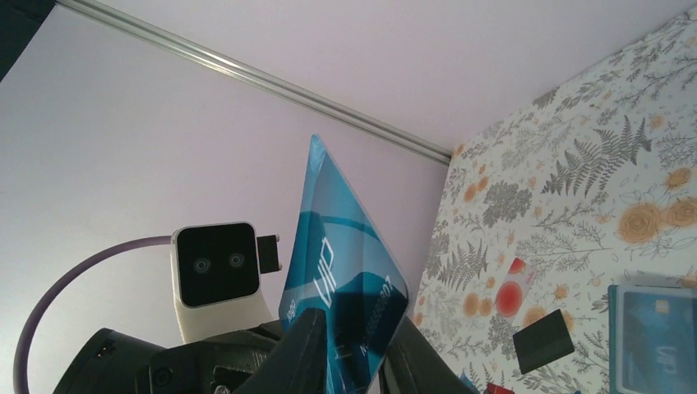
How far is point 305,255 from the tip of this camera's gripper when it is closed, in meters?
0.025

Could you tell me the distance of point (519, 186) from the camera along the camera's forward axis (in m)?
0.588

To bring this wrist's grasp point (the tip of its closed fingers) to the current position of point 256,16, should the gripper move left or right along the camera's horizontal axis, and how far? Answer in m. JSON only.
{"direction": "left", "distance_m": 0.172}

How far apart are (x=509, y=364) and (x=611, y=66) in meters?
0.436

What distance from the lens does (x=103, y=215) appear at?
68.9cm

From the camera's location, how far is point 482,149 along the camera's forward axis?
0.747m

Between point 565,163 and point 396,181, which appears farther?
point 396,181

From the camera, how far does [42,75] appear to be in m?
0.712

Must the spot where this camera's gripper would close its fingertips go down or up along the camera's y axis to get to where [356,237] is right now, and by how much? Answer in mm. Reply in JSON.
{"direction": "up", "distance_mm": 25}

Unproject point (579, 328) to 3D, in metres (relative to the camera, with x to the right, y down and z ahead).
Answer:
(0.260, 0.146, 0.396)

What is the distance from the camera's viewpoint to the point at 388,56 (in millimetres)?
633

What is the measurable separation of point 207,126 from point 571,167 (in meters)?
0.696

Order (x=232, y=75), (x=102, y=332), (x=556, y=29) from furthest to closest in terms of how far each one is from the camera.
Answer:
(x=232, y=75)
(x=556, y=29)
(x=102, y=332)

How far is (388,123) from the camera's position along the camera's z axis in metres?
0.861

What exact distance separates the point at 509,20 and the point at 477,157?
0.312 meters

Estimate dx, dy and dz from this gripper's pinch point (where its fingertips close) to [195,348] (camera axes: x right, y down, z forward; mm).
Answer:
(-75, 36, 69)

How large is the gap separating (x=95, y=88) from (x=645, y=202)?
3.127ft

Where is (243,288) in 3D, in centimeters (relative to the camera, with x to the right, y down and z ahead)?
(-6.0, 4.9, 19.7)

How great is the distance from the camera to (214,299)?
188 millimetres

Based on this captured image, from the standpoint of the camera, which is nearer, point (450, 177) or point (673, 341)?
point (673, 341)

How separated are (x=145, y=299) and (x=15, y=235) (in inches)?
10.13

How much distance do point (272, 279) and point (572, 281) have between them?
544 mm

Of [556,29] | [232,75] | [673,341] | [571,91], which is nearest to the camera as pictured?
[673,341]

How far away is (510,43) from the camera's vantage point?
20.94 inches

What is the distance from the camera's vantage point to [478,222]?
661 millimetres

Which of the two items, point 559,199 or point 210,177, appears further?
point 210,177

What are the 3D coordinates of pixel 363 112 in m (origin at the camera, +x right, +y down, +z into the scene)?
(0.032, -0.211, 0.843)
